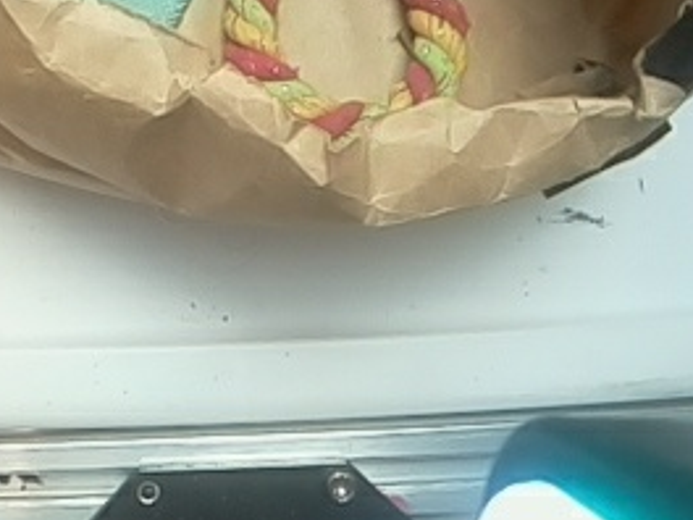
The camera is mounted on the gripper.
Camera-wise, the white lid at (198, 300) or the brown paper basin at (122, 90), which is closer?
The brown paper basin.
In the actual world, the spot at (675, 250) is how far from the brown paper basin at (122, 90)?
22.0 centimetres.
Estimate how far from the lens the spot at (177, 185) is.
19.7 centimetres.
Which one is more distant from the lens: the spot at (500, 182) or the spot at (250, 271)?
The spot at (250, 271).
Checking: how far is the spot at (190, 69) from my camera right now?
17.6 centimetres.
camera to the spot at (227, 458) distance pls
29.3 centimetres.
